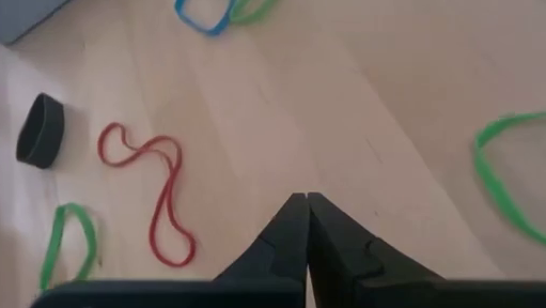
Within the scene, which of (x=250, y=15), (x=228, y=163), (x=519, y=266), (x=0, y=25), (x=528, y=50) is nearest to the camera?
(x=519, y=266)

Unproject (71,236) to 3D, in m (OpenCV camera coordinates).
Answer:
(-0.143, 0.059, 0.248)

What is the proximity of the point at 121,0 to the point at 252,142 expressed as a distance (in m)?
0.209

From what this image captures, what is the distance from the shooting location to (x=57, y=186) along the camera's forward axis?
0.888 ft

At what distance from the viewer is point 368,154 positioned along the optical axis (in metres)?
0.184

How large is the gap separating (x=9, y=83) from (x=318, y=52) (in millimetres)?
319

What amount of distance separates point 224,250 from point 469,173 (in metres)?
0.133

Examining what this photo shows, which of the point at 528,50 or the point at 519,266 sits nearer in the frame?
the point at 519,266

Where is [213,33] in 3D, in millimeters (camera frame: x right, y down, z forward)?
(-44, -88, 256)

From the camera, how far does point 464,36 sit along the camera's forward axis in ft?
0.606

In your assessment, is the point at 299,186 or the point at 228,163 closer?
the point at 299,186

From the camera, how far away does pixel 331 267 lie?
0.259 ft

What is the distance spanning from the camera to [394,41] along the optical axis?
0.200 meters

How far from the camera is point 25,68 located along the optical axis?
1.128ft

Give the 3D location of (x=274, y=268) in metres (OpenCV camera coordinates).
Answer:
(0.000, 0.020, 0.062)

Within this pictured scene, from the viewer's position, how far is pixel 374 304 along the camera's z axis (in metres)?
0.056

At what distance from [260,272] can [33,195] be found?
0.289m

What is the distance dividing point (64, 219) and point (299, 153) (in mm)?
184

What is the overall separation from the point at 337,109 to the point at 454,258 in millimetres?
96

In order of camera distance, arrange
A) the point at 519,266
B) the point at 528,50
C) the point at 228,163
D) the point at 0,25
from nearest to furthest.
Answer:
the point at 519,266, the point at 528,50, the point at 228,163, the point at 0,25

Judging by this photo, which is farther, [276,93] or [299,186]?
[276,93]

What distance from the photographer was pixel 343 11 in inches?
8.65

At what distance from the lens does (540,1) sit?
175mm
